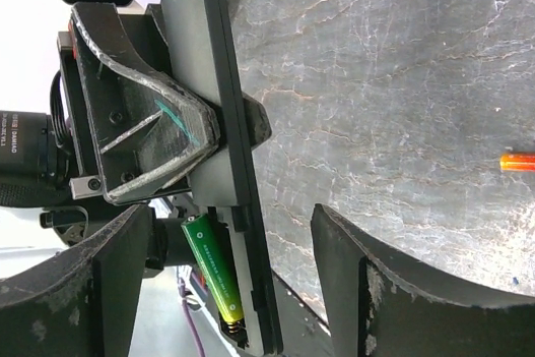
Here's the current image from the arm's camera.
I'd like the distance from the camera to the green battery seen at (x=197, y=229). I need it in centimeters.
The green battery seen at (x=197, y=229) has a depth from the camera of 14.9cm.
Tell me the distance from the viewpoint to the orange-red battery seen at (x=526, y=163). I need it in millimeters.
The z-distance from the camera to the orange-red battery seen at (x=526, y=163) is 228mm.
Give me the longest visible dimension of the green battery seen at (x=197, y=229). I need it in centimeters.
The true length of the green battery seen at (x=197, y=229), not its pixel size, is 4.3cm.
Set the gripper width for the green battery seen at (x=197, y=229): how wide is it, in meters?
The width of the green battery seen at (x=197, y=229) is 0.010m.
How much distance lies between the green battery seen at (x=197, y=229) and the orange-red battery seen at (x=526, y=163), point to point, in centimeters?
The real-world distance between the green battery seen at (x=197, y=229) and the orange-red battery seen at (x=526, y=163) is approximately 20.1cm.
